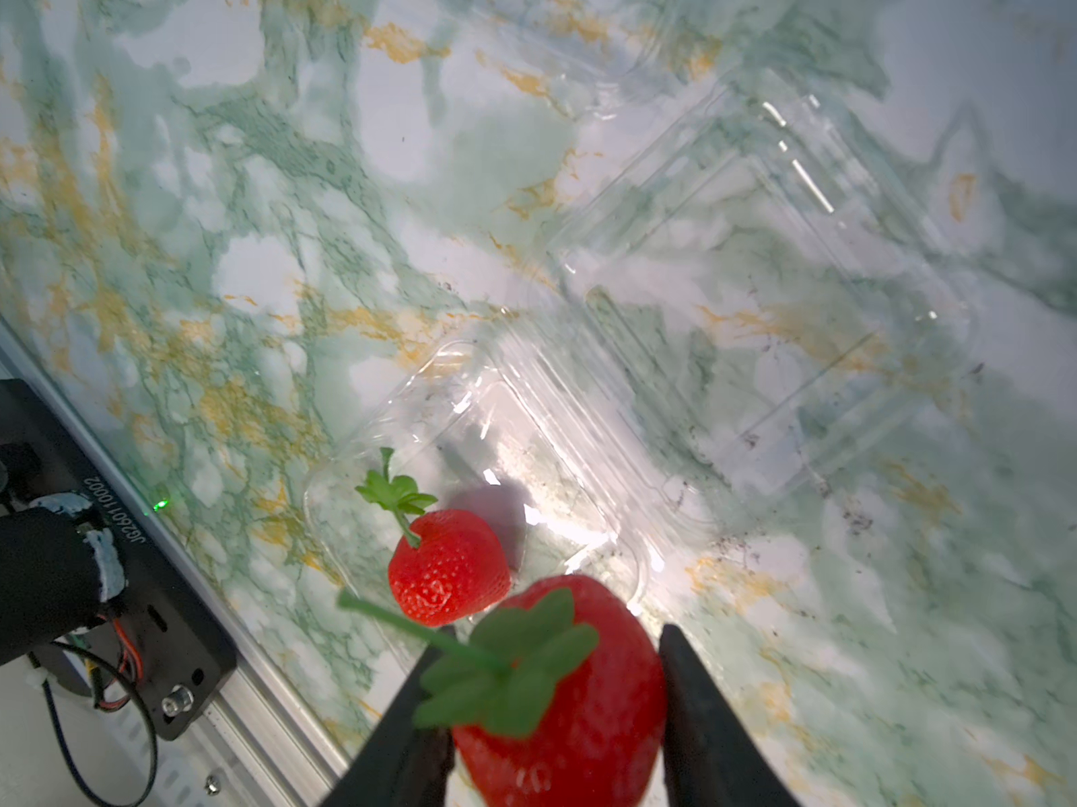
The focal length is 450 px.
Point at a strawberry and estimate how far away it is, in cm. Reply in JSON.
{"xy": [547, 699], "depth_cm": 6.4}
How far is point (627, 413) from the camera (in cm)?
16.0
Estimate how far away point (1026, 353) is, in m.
0.129
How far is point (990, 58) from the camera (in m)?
0.125
